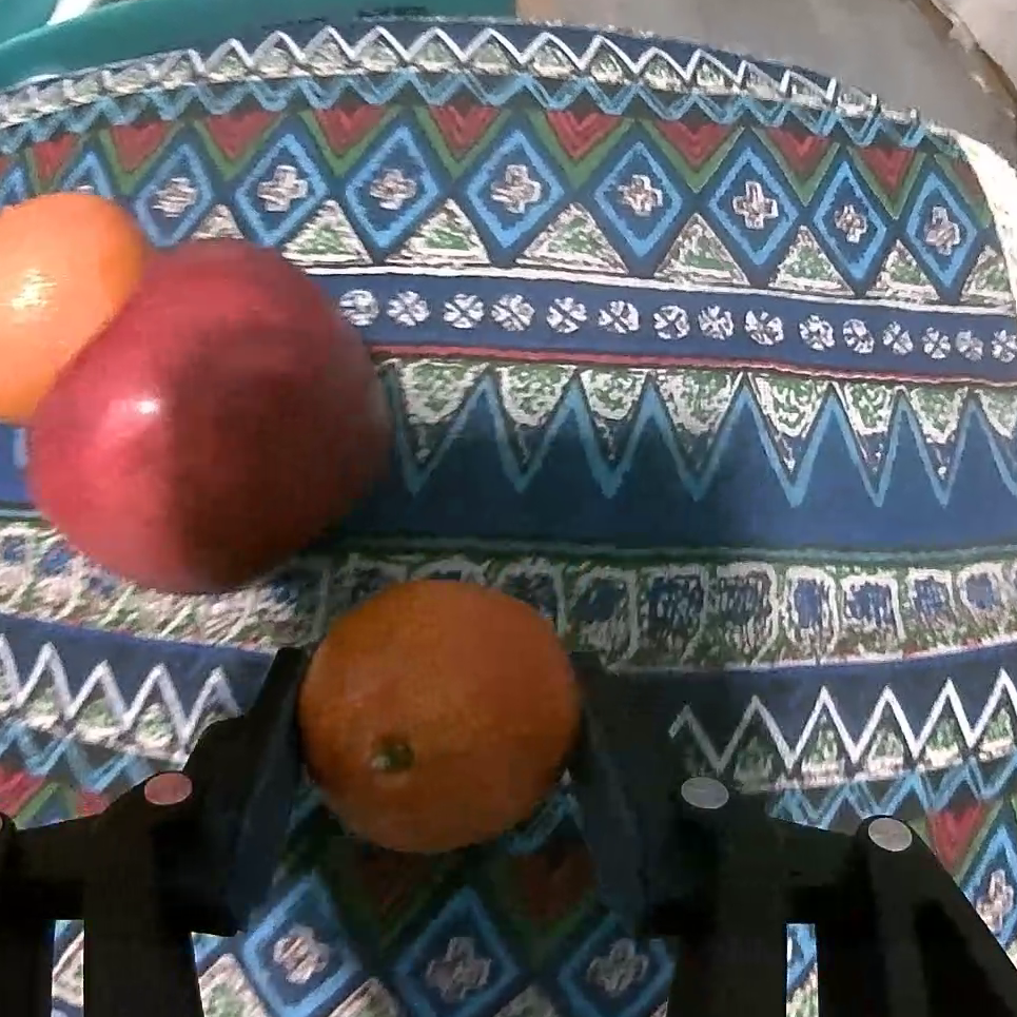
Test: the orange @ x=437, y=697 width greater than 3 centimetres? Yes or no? yes
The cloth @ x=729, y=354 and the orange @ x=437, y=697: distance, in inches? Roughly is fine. 5 inches
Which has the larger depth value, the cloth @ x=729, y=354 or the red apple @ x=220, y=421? the cloth
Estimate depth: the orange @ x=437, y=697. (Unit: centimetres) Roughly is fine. 9 centimetres
